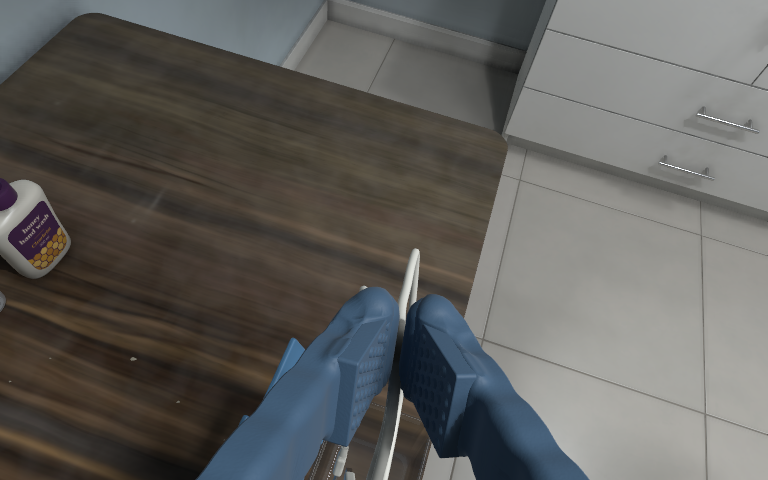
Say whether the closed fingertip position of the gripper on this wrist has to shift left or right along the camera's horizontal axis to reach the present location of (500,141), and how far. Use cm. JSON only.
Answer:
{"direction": "right", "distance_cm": 17.5}

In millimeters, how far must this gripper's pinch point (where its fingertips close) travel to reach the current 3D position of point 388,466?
143

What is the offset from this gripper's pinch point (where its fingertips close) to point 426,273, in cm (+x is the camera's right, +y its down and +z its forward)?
(5.0, 1.2, 51.7)

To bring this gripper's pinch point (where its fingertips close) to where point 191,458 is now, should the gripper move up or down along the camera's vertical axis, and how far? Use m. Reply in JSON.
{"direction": "down", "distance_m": 0.189}

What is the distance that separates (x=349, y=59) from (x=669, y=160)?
1.167 meters

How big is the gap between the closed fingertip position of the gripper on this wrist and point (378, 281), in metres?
0.504

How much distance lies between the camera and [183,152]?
76.1 cm

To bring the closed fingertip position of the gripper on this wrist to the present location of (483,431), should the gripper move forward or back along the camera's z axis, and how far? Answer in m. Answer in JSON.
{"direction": "back", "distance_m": 0.048}

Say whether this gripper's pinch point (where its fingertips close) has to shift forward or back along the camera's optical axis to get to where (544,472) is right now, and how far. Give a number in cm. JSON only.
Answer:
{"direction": "back", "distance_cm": 6.8}

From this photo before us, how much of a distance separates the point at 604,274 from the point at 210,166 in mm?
1273

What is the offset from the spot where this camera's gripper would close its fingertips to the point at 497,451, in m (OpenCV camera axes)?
(0.020, 0.016, -0.055)

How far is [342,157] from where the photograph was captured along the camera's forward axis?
0.785 meters

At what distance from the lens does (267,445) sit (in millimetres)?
102

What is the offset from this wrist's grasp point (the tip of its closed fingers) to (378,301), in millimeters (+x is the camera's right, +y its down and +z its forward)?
(-6, -13, -17)

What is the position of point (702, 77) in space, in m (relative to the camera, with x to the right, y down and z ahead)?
(0.846, -0.432, 1.440)

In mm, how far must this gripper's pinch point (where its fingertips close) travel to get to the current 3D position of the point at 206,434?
461

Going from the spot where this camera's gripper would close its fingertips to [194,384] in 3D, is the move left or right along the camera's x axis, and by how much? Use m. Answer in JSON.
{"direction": "left", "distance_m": 0.209}

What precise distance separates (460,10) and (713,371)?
1440 millimetres

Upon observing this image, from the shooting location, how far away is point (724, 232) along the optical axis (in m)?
1.764

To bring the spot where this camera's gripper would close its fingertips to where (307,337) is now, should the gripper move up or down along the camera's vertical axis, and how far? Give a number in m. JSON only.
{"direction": "down", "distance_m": 0.082}
